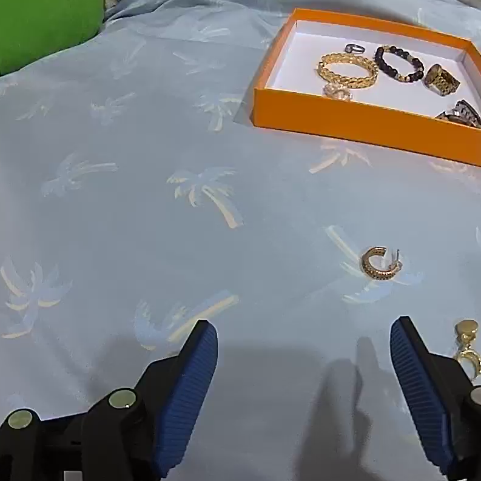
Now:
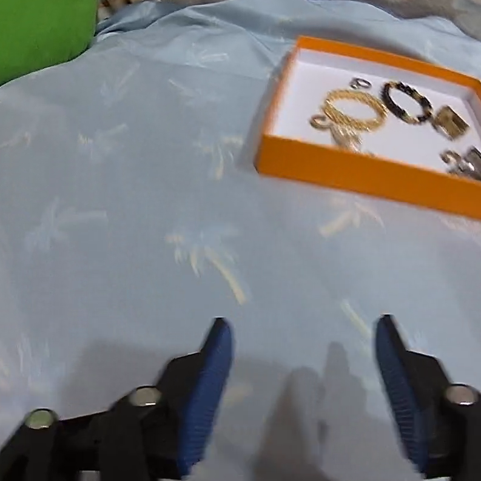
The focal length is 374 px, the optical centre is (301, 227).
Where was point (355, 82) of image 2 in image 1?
[349, 48]
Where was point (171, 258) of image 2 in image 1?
[173, 195]
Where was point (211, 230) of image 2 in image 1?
[210, 171]
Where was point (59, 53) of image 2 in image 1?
[70, 38]
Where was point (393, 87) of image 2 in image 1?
[386, 50]
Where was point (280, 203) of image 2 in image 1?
[274, 148]
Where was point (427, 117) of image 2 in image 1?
[419, 76]
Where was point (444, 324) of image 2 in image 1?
[428, 249]
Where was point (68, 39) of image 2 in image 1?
[78, 23]
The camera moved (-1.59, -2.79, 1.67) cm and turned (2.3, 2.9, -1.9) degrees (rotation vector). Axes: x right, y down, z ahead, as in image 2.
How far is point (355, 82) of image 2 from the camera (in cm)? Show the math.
Match in image 1: (349, 48)
Lens distortion: too large to triangulate
Estimated depth ≈ 35.1 cm
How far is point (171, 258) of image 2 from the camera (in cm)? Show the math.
Match in image 1: (173, 195)
Lens distortion: too large to triangulate
Estimated depth ≈ 17.9 cm
